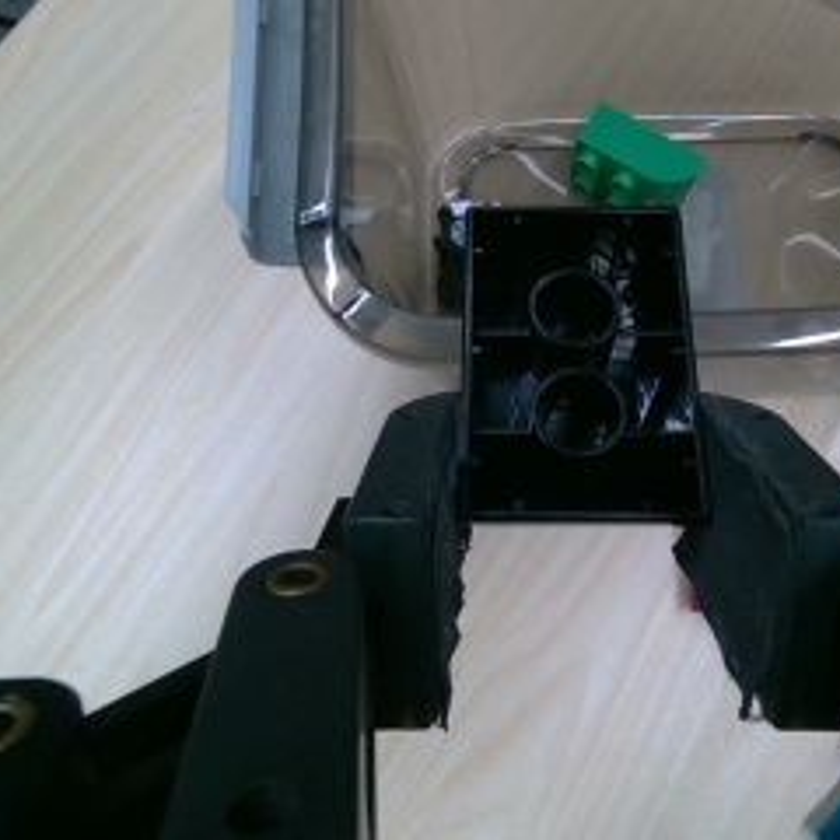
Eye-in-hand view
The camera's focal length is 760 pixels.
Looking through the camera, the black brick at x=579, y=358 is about 102 millimetres away.
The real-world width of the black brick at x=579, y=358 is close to 32 millimetres.
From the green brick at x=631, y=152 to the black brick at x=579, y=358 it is 212 millimetres.
